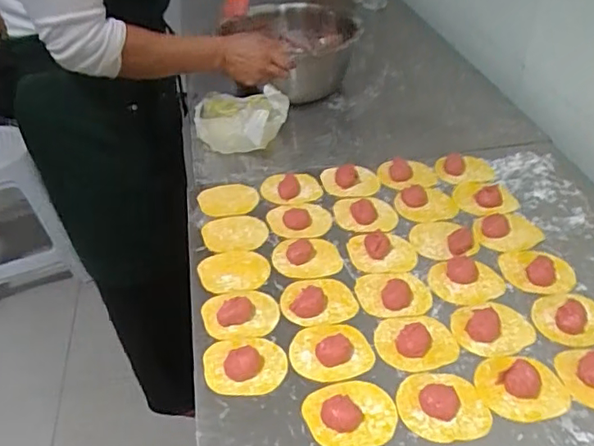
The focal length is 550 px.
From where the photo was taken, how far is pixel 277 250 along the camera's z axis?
2.361ft

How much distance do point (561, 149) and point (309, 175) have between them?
40.4 cm

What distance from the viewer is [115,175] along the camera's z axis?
3.413 feet

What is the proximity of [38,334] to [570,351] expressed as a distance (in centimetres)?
160.6

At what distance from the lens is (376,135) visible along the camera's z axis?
0.94 meters

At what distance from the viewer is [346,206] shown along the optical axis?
0.78 m

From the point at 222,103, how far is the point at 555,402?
2.167 feet

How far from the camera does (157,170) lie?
1.00 m

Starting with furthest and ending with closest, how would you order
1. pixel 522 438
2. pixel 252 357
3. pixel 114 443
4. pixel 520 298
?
pixel 114 443 → pixel 520 298 → pixel 252 357 → pixel 522 438

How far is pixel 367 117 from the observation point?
1001 mm

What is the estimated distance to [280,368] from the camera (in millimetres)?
584

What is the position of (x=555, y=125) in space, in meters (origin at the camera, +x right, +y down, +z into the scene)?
(0.435, -0.165, 0.929)

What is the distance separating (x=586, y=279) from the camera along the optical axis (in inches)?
26.47

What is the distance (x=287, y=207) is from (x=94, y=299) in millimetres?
1193

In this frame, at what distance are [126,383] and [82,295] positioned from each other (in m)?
0.39

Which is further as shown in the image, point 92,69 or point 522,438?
point 92,69

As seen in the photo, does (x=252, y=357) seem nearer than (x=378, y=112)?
Yes

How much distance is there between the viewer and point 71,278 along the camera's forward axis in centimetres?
177.1

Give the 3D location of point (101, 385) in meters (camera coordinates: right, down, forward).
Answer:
(-0.535, 0.444, 1.520)

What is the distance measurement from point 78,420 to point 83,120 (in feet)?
2.66

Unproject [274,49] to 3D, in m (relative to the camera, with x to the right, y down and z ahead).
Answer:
(-0.037, -0.280, 0.896)

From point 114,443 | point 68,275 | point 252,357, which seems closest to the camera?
point 252,357

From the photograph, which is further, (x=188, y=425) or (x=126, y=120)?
(x=188, y=425)
